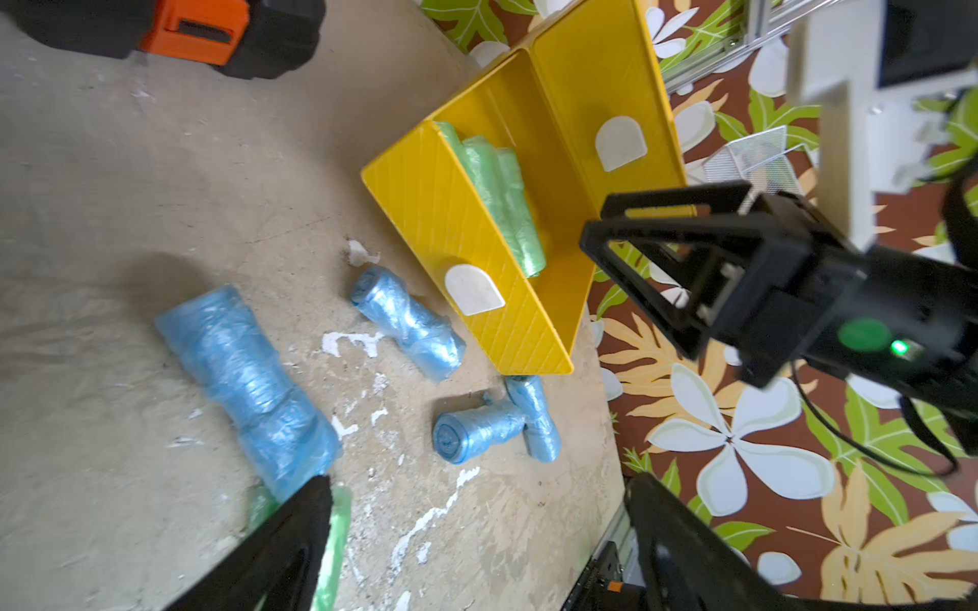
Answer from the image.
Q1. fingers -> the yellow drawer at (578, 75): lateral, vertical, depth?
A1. right: 7.2 cm, then up: 11.4 cm, then forward: 24.5 cm

